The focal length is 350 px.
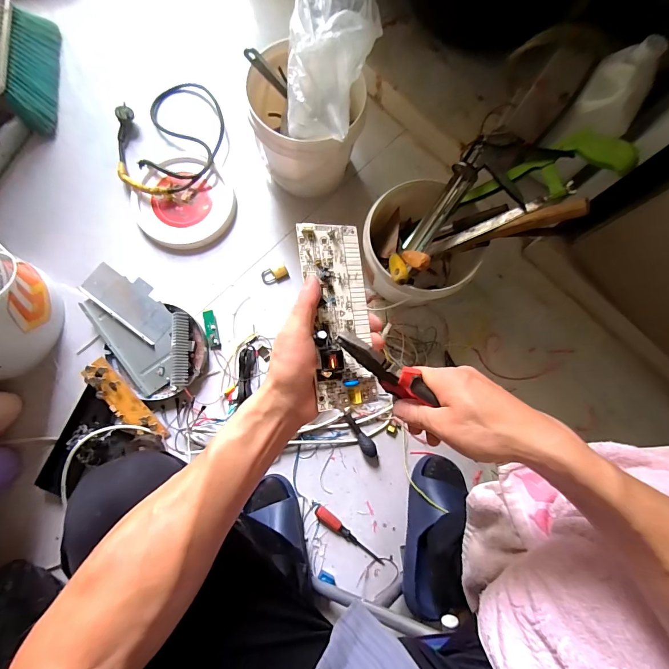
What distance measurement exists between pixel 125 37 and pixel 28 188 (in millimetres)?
662

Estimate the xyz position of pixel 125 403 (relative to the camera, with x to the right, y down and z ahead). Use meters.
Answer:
(-0.424, 0.141, 0.715)

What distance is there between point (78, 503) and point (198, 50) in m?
1.43

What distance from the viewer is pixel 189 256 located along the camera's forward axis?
2.628ft

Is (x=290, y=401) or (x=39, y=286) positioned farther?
(x=39, y=286)

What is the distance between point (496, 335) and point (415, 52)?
67.3cm

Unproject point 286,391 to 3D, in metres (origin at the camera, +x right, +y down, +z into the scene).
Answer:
(-0.044, 0.053, 0.323)

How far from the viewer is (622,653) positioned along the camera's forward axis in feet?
0.92

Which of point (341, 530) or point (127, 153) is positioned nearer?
point (341, 530)

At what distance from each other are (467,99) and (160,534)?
3.232ft

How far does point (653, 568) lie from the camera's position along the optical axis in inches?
9.64

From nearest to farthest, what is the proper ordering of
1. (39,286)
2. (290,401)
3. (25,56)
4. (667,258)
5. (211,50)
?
1. (290,401)
2. (667,258)
3. (39,286)
4. (25,56)
5. (211,50)

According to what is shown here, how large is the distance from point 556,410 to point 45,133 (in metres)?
1.33

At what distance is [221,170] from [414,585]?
3.127 feet

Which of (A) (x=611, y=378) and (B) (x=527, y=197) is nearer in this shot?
(B) (x=527, y=197)

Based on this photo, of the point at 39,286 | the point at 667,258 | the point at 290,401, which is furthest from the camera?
the point at 39,286

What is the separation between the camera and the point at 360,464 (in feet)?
2.44

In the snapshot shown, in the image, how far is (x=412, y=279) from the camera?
2.652ft

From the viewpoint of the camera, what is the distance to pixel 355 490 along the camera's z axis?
0.73m

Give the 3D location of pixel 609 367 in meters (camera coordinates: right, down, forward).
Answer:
(0.604, 0.072, 0.775)

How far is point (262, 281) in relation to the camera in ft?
2.65

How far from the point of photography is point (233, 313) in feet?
2.58

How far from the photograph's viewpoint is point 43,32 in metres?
0.82
